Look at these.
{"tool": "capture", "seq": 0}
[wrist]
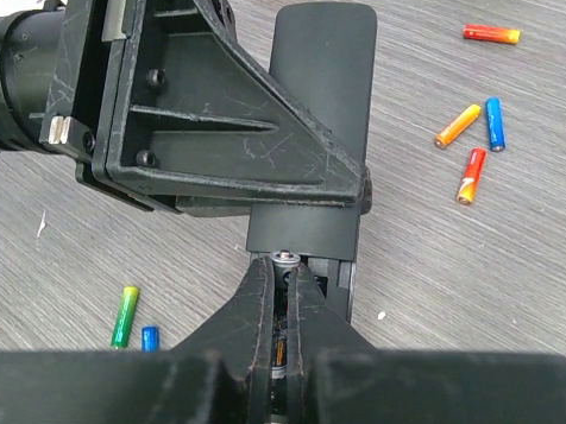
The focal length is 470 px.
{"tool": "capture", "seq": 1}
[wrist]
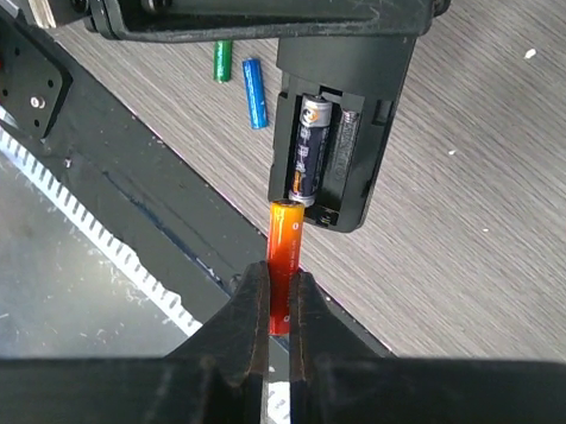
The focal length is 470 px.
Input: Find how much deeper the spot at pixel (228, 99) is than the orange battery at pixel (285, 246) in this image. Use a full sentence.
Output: Subtracting the depth of the orange battery at pixel (285, 246) from that of the spot at pixel (228, 99) gives 17.5 cm.
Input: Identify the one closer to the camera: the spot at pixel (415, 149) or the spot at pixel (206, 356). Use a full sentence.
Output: Weighing the spot at pixel (415, 149) against the spot at pixel (206, 356) for camera distance, the nearer is the spot at pixel (206, 356).
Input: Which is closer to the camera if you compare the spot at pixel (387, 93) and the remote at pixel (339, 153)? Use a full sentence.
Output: Between the remote at pixel (339, 153) and the spot at pixel (387, 93), the nearer to the camera turns out to be the spot at pixel (387, 93).
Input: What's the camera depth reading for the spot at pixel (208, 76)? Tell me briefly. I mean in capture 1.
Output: The spot at pixel (208, 76) sits 31.3 cm from the camera.
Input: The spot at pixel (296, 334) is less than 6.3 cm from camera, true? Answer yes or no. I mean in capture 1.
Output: No
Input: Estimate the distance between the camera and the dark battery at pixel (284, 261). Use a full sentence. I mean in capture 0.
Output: The range from the camera to the dark battery at pixel (284, 261) is 14.5 cm.
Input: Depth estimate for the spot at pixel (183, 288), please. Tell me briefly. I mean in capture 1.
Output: The depth of the spot at pixel (183, 288) is 37.9 cm.
